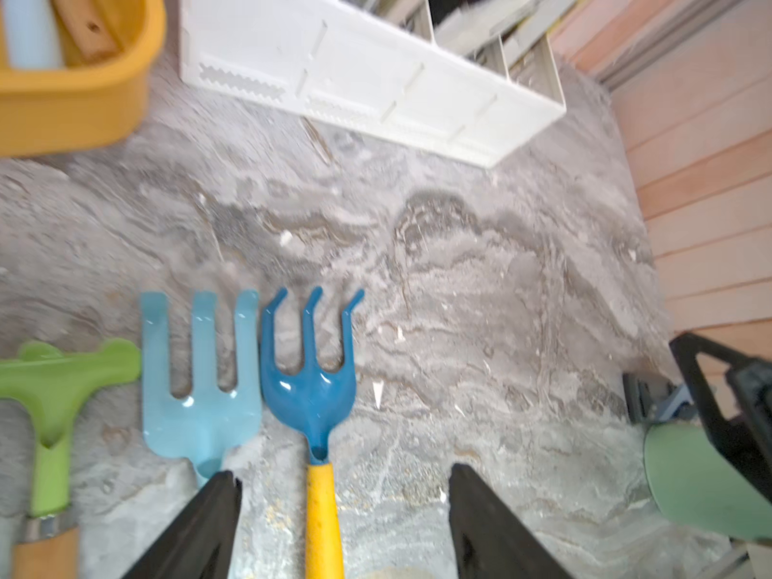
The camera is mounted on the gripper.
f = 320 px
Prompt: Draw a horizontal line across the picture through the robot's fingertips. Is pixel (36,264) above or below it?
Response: Above

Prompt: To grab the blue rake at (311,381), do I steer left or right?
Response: left

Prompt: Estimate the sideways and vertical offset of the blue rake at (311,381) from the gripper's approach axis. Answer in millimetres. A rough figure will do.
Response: 21 left and 60 down

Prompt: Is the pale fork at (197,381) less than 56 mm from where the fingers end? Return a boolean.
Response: False

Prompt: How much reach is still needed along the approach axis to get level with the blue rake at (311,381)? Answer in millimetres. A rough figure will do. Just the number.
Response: 110

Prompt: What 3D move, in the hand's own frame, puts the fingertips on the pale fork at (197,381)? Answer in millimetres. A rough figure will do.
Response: 86 left, 42 down and 88 forward

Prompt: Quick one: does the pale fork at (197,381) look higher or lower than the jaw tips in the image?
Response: Higher

